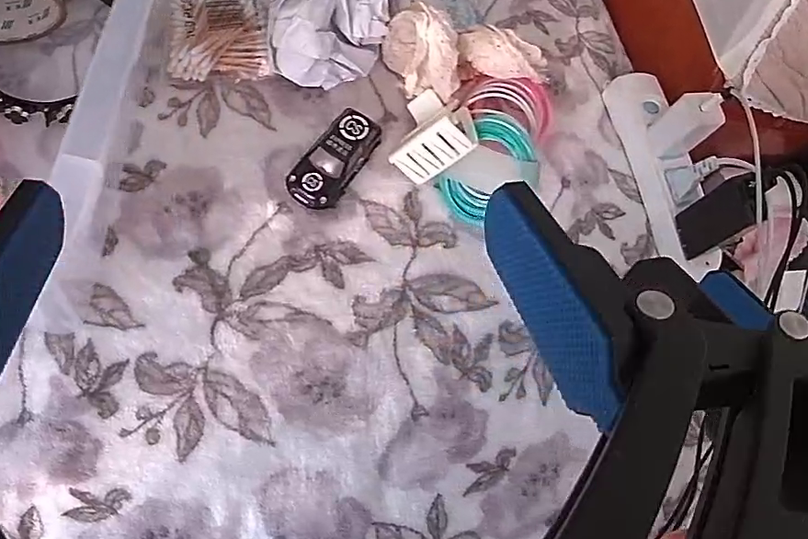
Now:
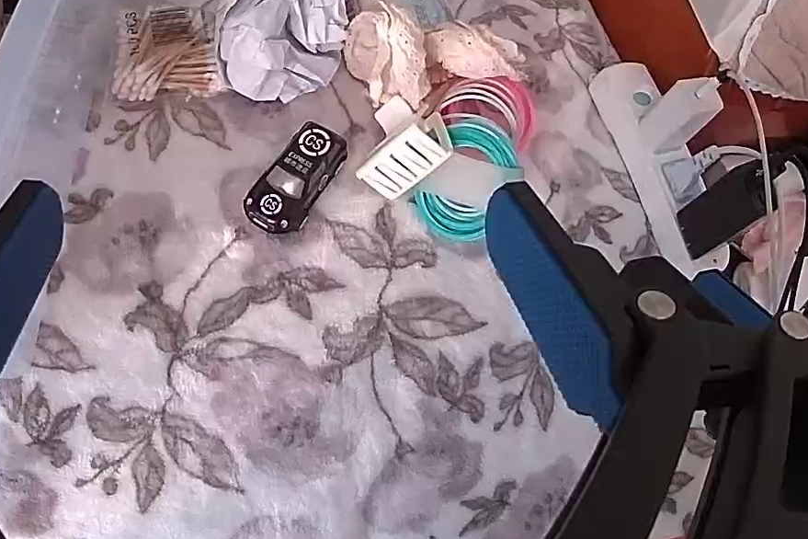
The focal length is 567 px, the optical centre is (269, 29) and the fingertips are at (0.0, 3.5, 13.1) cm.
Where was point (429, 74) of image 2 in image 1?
[459, 71]
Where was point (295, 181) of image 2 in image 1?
[335, 162]
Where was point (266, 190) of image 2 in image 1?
[308, 169]
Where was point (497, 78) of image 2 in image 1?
[521, 79]
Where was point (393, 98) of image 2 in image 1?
[426, 92]
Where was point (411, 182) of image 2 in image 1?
[438, 169]
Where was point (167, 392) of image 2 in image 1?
[210, 349]
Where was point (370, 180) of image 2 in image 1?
[402, 165]
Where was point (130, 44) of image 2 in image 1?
[185, 27]
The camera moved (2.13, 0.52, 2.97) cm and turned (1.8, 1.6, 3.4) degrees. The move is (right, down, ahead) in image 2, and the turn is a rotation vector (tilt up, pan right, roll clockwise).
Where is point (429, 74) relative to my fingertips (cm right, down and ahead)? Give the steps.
Same point in image 1: (459, 71)
Lens distortion: too large to triangulate
Estimated depth: about 34.9 cm
Right of the camera: about 10.2 cm
Down from the camera: about 2.9 cm
Offset = (right, down, depth) - fingertips = (10.2, 2.9, 34.9) - (0.0, 3.5, 13.1) = (10.2, -0.6, 21.8) cm
Would the fingertips close on that exact spot? no
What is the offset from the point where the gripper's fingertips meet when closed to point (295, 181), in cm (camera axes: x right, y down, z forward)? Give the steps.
Same point in image 1: (335, 162)
Lens distortion: small
Corrected for the turn = (335, 162) rotated by (-1.8, -1.6, -3.4) degrees = (328, 177)
Shift in x = 328 - 295 = 33 px
Pixels from centre = 328 - 269 = 59 px
Depth = (focal length * move right - pixels from centre * move ahead) / shift = (567 * 2.13 - 59 * 2.97) / 33 = (1207.71 - 175.23) / 33 = 1032.48 / 33 = 31.3 cm
Right of the camera: about 1.5 cm
Down from the camera: about 8.6 cm
Offset = (right, down, depth) - fingertips = (1.5, 8.6, 31.3) - (0.0, 3.5, 13.1) = (1.5, 5.1, 18.2) cm
Would the fingertips close on that exact spot? no
